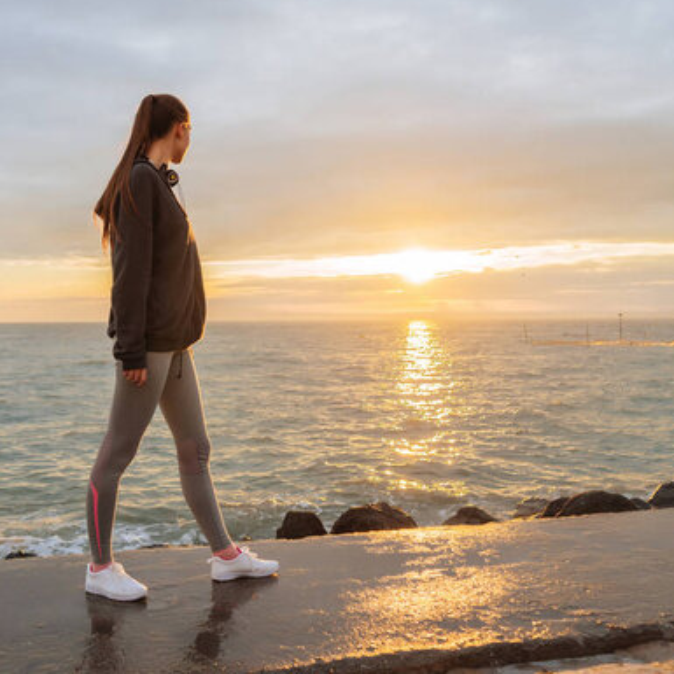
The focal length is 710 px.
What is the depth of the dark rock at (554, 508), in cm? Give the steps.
Opposite edges: (537, 516), (570, 497)
True size ~ 42.8 cm
Apparent size = sqrt((570 - 537)**2 + (516 - 497)**2) = 38 px
Distance from the camera = focal length * true size / apparent size = 710 * 42.8 / 38 = 799.7 cm
